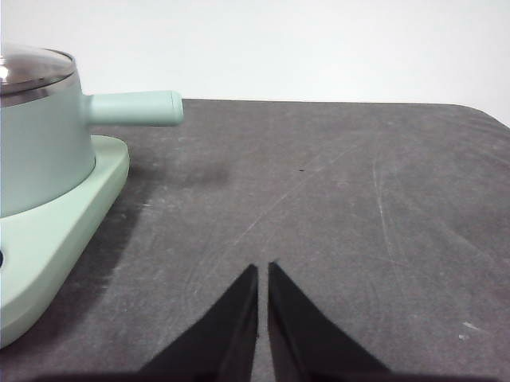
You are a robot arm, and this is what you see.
How far off is the stubby rounded side handle from whoever took this picture? Reply in plain English.
Estimated at 0.310 m.
What gripper opening do I need for the stubby rounded side handle? Reply in plain English.
It's about 0.029 m across.
